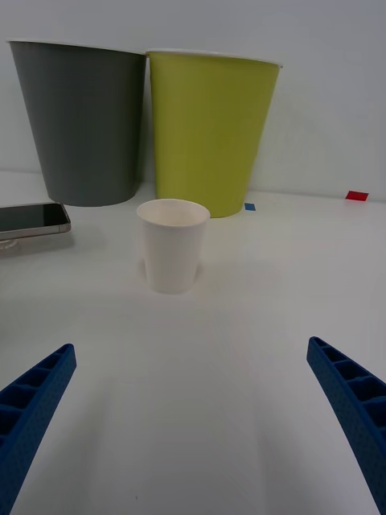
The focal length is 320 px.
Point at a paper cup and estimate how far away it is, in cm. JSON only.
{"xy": [171, 244], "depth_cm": 29.1}
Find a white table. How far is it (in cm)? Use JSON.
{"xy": [241, 362], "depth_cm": 25.8}
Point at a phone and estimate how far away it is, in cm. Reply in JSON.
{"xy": [32, 219], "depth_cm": 37.7}
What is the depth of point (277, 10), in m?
0.51
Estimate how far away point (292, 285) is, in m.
0.36
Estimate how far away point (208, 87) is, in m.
0.41
